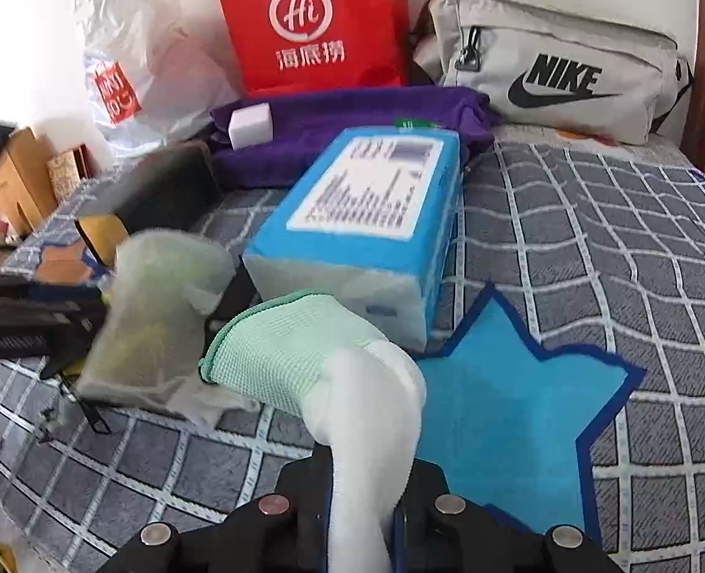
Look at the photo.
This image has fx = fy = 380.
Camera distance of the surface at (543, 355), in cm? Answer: 17.1 centimeters
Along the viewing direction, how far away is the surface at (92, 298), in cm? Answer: 19.6 centimeters
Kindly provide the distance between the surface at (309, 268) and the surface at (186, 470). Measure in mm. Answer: 116 millimeters
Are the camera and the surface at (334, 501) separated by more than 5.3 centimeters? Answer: yes
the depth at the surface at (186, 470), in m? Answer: 0.159 meters
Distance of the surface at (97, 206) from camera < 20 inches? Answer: yes
